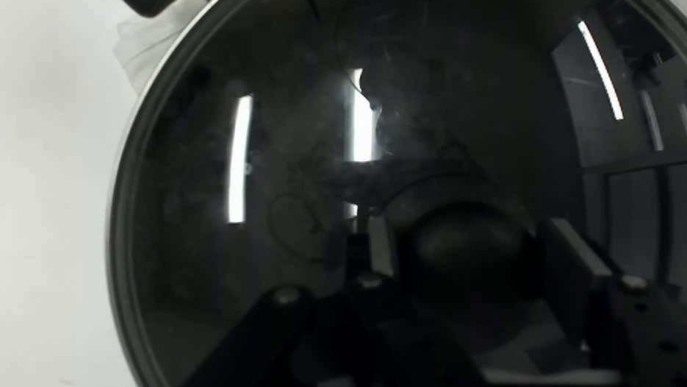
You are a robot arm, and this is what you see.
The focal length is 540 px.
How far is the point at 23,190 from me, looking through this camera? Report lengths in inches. 12.7 in
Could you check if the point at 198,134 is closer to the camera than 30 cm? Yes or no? Yes
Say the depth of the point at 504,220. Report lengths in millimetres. 158 mm
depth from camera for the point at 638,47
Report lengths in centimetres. 20.2 cm
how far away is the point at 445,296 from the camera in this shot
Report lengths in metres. 0.155 m
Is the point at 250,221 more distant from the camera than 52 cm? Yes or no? No
